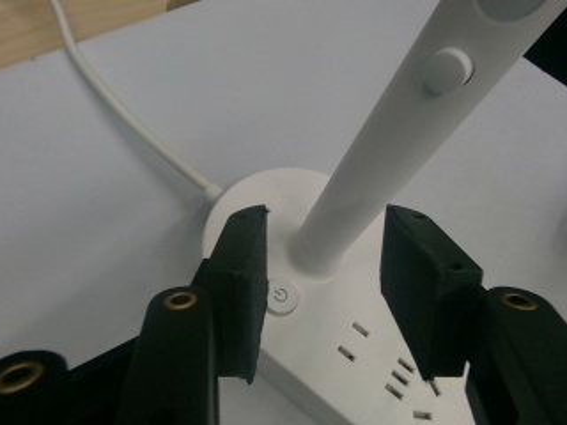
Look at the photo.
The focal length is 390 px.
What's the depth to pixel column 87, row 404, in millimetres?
62 mm.
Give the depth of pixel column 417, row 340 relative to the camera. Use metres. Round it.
0.08 m.
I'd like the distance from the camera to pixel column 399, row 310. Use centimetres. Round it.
9 cm.
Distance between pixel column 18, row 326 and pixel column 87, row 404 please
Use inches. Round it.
5 in.
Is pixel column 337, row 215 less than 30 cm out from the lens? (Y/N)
Y.
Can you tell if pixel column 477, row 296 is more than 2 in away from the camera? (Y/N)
Y.
